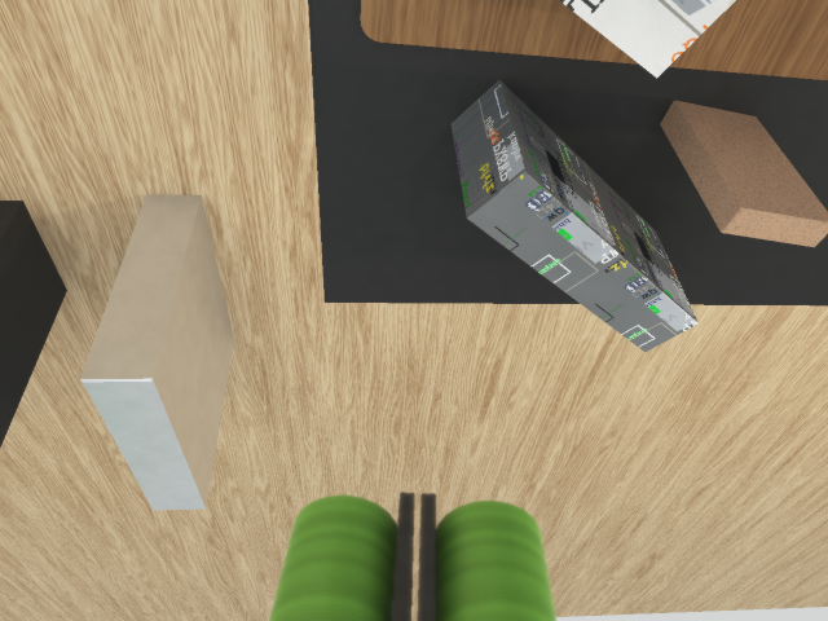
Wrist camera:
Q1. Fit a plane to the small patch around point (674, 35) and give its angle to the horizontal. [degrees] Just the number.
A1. 0

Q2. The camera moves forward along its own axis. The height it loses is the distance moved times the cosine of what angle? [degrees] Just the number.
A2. 49

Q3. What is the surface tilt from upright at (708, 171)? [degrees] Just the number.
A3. 0

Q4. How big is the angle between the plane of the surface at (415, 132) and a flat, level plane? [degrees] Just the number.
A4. 0

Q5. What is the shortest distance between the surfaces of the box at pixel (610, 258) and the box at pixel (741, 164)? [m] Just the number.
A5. 0.042

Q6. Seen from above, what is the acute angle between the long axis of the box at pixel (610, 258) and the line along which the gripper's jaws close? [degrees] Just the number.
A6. 43

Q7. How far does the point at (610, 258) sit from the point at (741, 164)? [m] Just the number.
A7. 0.076

